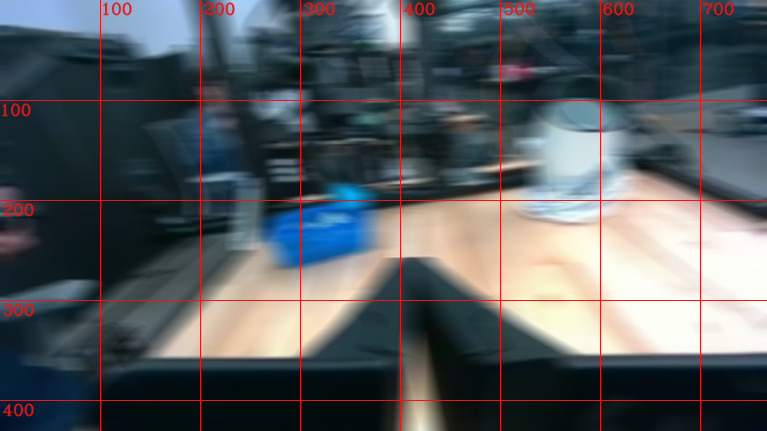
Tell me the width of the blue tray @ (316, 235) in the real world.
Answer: 14.1 centimeters.
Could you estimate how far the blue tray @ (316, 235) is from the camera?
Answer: 58.1 centimeters.
